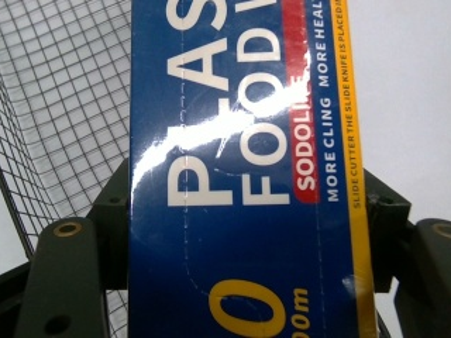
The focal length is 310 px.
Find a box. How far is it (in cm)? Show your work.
Location: (251, 255)
Endpoints: (131, 169), (361, 169)
Span in pixels = 361 - 131 = 230 px
Real span ~ 5.5 cm
Depth = focal length * real span / span in pixels = 310 * 5.5 / 230 = 7.4 cm
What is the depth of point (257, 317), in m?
0.069
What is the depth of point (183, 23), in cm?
8.0
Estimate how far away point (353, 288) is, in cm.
6.9
